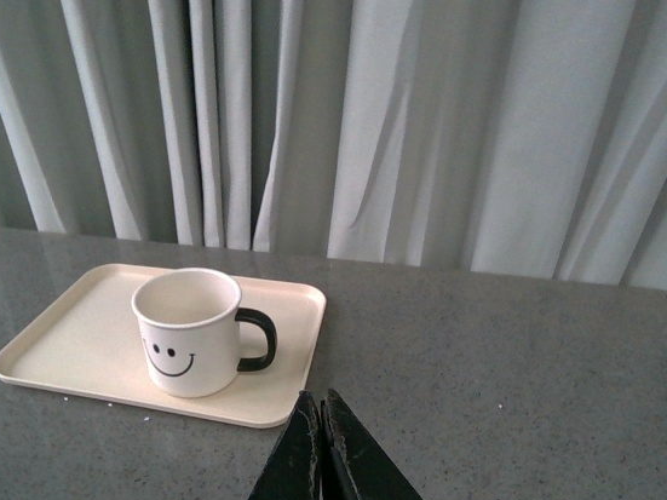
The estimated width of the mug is 105 mm.
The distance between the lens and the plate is 508 mm.
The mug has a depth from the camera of 378 mm.
